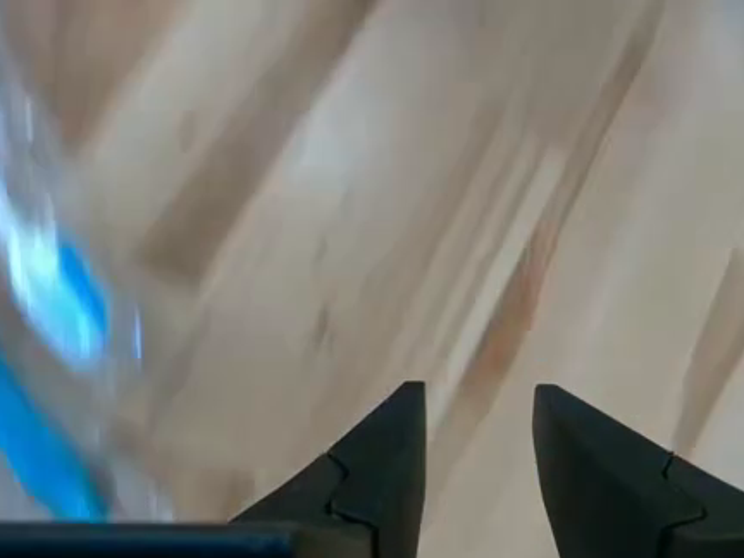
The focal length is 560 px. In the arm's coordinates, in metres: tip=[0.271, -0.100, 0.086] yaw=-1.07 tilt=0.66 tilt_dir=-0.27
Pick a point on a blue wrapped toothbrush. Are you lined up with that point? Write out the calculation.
Blue wrapped toothbrush: at (16, 410)
Spot straight below the gripper: (341, 399)
Gap right in the image ~ -0.086 m
Gap up in the image ~ -0.001 m
Image right, in the arm's axes = (cos(yaw), sin(yaw)) = (cos(-1.07), sin(-1.07)) = (0.480, -0.877)
Image up, in the arm's axes = (-sin(yaw), cos(yaw)) = (0.877, 0.480)
Move = gap right * image right + gap up * image up = -0.086 * (0.480, -0.877) + (-0.001) * (0.877, 0.480) = (-0.042, 0.075) m
New position = tip + move = (0.271, -0.100) + (-0.042, 0.075) = (0.229, -0.025) m
Length of the move = sqrt((-0.042)**2 + 0.075**2) = 0.086 m
Lined up (within 0.02 m)? 0.086 >= 0.02, so no
